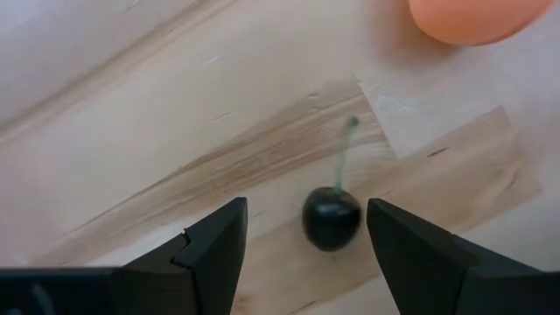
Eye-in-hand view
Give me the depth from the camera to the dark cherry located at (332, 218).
13.5 cm
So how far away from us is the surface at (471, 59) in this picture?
14.9 cm
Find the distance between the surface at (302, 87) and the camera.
14.8 cm
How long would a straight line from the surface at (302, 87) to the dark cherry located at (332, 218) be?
6.8 cm
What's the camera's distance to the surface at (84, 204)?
15.2 cm
